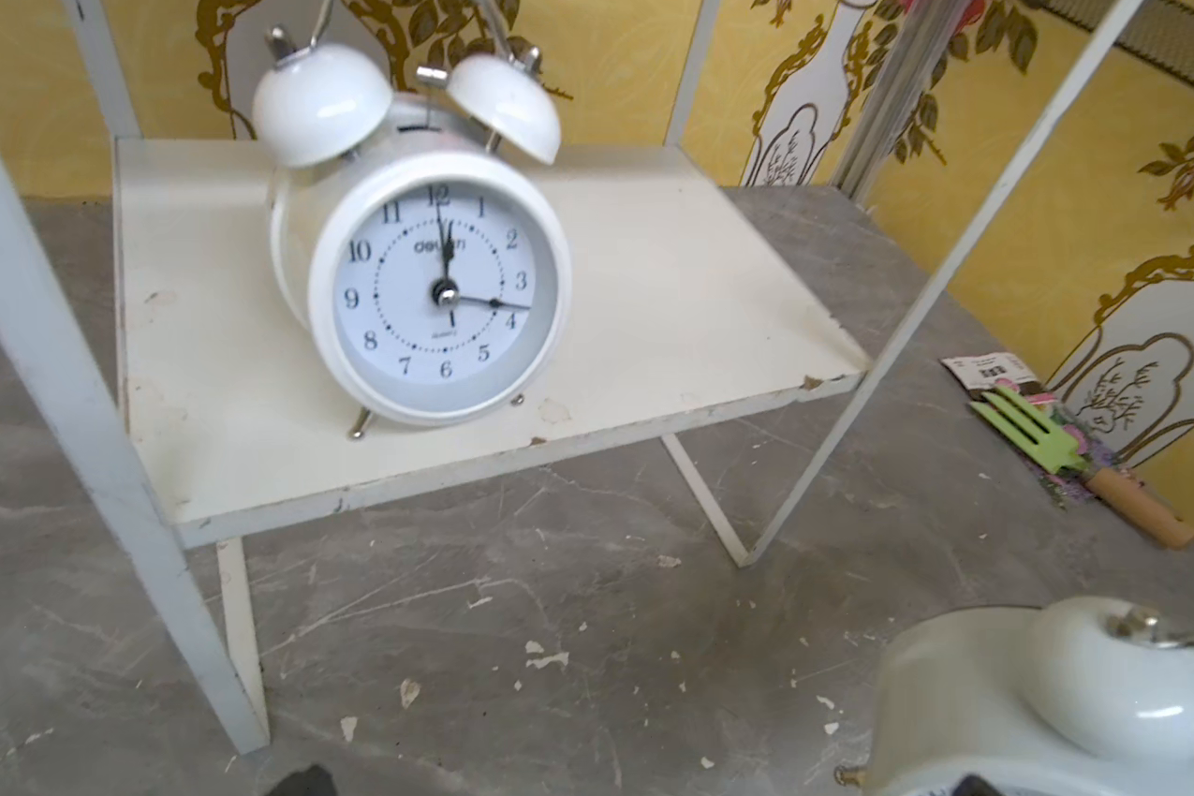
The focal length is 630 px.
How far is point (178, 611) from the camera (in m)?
0.187
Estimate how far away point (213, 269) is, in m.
0.231
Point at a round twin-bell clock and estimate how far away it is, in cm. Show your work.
Position in the image: (415, 239)
Opposite edges: (269, 213), (530, 180)
Span in the image = √((530 - 269)² + (213 - 180)²) = 263 px
Real span ≈ 7.3 cm
Depth = focal length · real span / span in the image = 630 · 7.3 / 263 = 17.5 cm
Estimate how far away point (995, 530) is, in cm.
49.2
